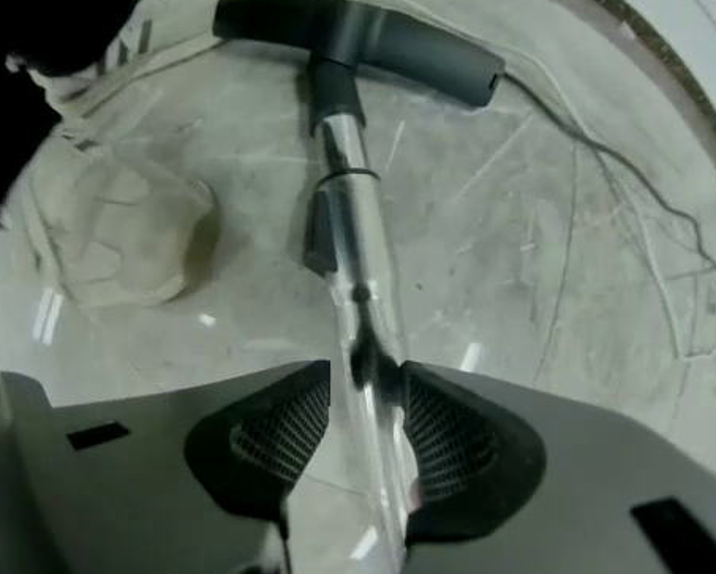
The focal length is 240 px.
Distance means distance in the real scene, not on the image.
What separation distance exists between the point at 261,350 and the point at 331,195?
0.107 metres

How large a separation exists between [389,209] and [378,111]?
9.2 cm

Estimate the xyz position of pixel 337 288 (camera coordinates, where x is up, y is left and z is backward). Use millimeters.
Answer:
(-1, 11, -123)

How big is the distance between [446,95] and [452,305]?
190 millimetres

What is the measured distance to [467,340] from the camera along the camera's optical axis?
156 mm

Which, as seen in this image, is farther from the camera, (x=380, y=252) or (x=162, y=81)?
(x=162, y=81)

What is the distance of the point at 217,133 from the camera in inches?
6.17

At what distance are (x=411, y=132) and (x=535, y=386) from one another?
225mm

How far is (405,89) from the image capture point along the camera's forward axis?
6.59 inches

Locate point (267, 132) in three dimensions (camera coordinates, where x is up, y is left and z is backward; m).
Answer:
(0.121, 0.074, -0.158)

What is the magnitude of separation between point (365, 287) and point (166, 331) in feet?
0.491

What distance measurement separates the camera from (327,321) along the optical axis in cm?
15.3

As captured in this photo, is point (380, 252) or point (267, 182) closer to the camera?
point (380, 252)

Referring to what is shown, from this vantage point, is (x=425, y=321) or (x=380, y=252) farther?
(x=425, y=321)

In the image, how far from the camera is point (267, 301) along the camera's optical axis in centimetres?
15.2

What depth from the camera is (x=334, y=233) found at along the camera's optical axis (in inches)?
4.78

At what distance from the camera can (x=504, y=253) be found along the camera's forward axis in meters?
0.161

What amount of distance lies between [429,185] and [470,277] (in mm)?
74

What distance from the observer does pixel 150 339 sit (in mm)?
148

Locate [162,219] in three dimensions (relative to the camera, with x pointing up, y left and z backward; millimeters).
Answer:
(34, 111, -108)

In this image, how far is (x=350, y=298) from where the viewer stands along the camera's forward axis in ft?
0.399
